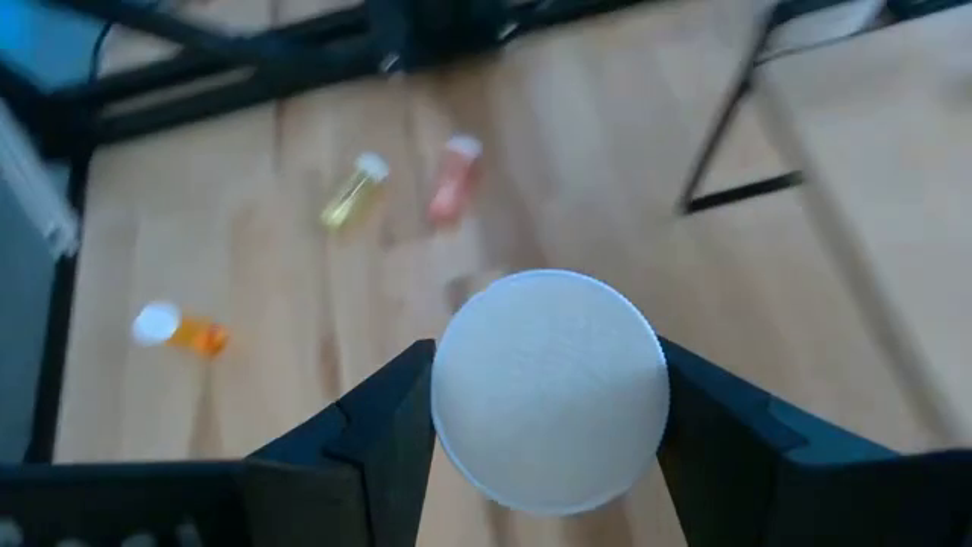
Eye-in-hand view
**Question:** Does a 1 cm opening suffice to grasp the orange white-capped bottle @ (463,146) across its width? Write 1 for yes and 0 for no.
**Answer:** 0

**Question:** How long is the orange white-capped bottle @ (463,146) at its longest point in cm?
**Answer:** Around 7.0 cm

